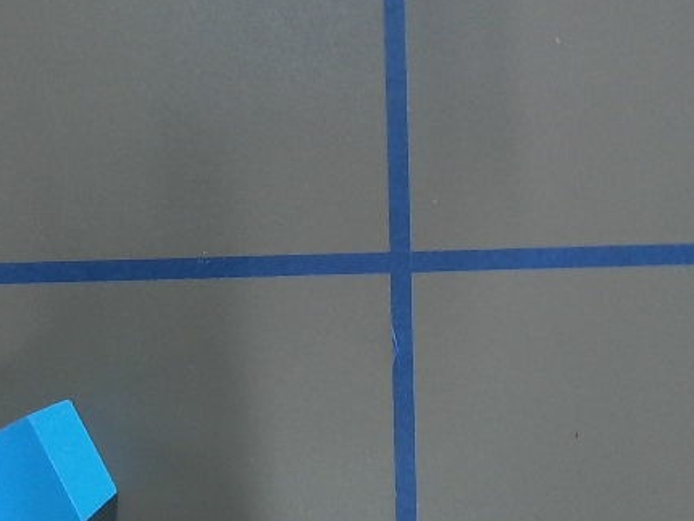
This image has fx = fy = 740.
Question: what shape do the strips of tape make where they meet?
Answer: a cross

Question: I need to know if the point at (x=362, y=447) is closer than 90 centimeters to the camera. Return JSON.
Answer: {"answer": true}

Question: Looking at this photo, is the blue block at pixel (x=21, y=486) or the point at (x=108, y=354) farther from where the picture was taken? Return JSON.
Answer: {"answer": "point at (x=108, y=354)"}

Question: distance the blue block at pixel (x=21, y=486) and the point at (x=648, y=441)
I need it in cm. Return JSON.
Answer: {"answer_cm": 28.3}

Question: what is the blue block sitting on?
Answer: a plain grey surface

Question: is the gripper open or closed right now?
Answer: can't tell, no gripper fingers are clearly in view.

